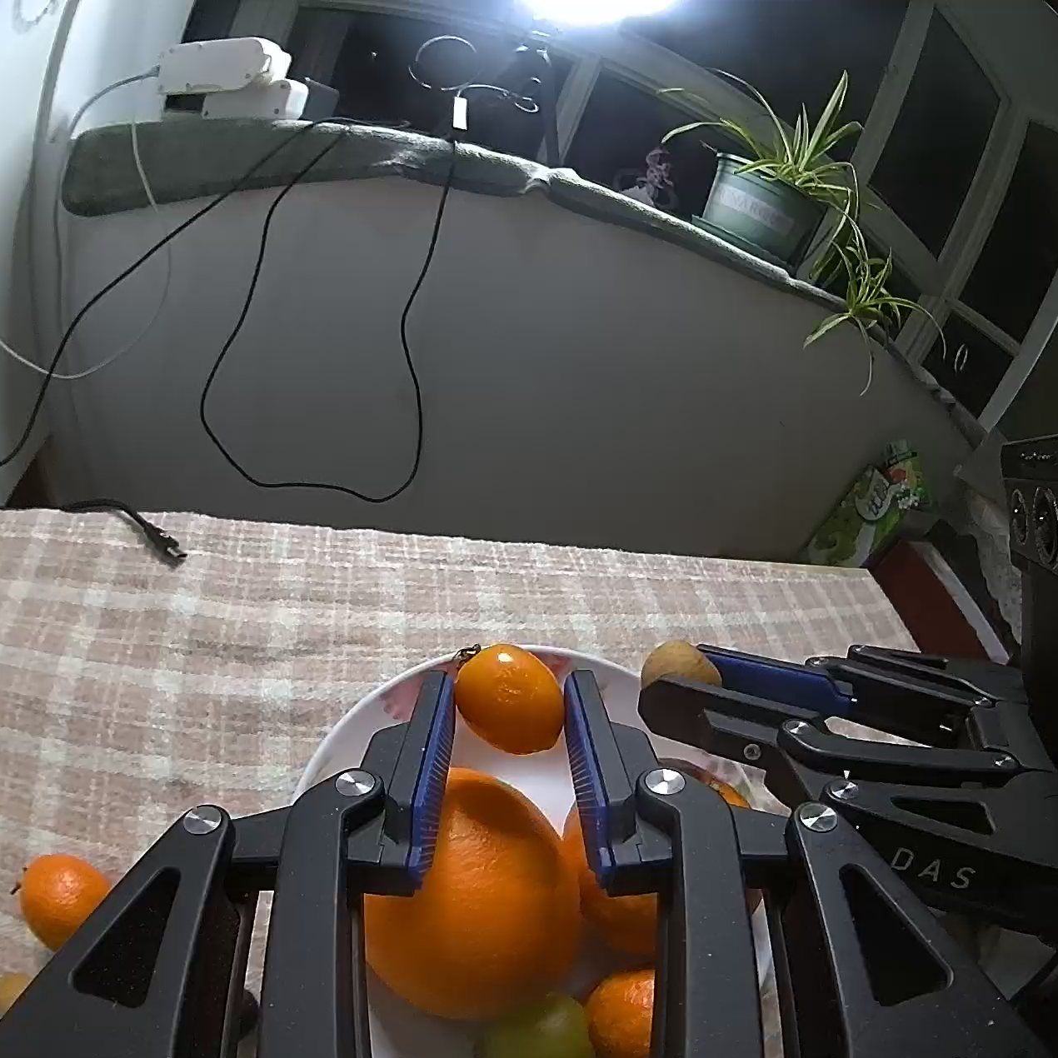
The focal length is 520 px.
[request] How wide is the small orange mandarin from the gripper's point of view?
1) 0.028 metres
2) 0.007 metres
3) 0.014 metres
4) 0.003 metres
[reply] 1
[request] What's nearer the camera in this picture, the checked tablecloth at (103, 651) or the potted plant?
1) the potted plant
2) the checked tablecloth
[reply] 2
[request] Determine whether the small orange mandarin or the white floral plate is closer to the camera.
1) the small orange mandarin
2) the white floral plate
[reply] 1
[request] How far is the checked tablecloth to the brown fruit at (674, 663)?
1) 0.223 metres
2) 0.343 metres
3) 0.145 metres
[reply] 1
